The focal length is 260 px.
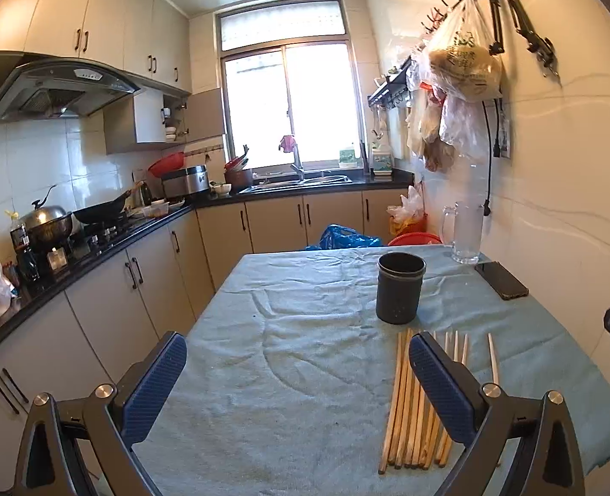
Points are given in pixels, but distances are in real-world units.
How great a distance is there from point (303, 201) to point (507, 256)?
120.1 centimetres

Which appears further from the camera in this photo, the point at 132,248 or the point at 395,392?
the point at 132,248

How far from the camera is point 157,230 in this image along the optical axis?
121.2cm

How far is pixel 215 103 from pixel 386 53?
1432 millimetres

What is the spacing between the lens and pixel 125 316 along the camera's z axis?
0.905 metres

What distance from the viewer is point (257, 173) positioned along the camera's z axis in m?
2.190

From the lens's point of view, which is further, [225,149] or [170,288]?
[225,149]

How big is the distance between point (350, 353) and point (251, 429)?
18.2 cm

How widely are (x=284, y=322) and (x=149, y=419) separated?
1.302 ft

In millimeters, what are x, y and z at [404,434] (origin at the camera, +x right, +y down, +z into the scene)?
(110, 199, 218)

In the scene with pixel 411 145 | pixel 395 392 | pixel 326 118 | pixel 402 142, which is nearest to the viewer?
pixel 395 392

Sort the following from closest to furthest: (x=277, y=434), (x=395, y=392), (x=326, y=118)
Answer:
(x=277, y=434) → (x=395, y=392) → (x=326, y=118)

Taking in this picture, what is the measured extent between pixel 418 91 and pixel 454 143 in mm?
493

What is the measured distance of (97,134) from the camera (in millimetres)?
1208

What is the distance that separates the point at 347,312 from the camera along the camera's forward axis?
466 millimetres

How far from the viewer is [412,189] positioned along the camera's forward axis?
1331 millimetres

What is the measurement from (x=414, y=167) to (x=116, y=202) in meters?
1.673

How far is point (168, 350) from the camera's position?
0.090m

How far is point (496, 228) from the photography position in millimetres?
714

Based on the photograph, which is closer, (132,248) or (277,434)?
(277,434)

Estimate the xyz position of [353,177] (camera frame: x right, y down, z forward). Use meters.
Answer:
(0.346, -0.505, 1.833)

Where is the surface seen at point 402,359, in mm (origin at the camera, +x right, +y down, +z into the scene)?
(141, 159, 337)

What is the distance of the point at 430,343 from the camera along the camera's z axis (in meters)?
0.095
